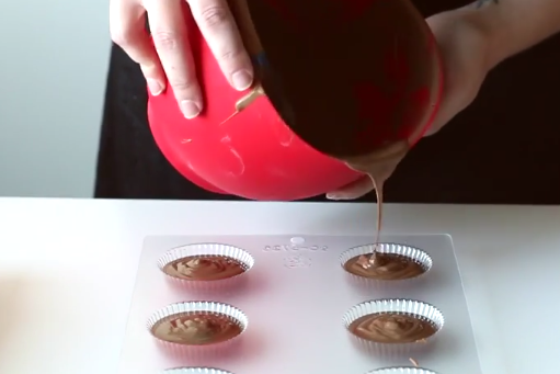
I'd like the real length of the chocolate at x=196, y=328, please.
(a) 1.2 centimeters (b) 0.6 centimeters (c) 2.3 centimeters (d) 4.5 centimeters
(d) 4.5 centimeters
